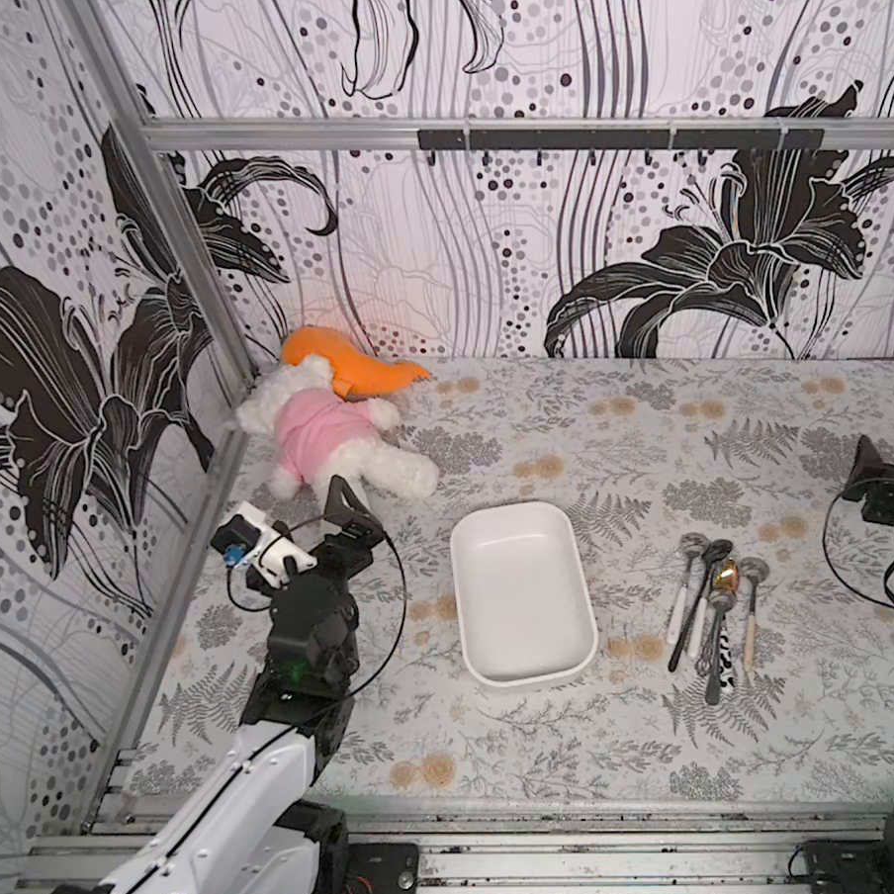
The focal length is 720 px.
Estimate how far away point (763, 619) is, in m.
0.939
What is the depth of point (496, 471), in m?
1.104
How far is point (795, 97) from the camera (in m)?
0.928
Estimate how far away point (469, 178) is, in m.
1.014
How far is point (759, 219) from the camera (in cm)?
107.0
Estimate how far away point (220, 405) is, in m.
1.214
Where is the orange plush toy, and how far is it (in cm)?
(354, 370), 117.4 cm
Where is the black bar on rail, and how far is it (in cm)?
(459, 138), 92.7 cm
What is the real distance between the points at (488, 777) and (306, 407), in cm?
56.5
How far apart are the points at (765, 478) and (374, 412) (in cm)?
60.0
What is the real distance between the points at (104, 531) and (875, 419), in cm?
112.3
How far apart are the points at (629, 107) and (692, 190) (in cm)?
15.7
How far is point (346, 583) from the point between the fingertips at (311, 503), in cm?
11.2
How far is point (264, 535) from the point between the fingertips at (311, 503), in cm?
12.2
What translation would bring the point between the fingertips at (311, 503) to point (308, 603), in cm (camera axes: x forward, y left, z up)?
-18.8, -6.1, -6.8
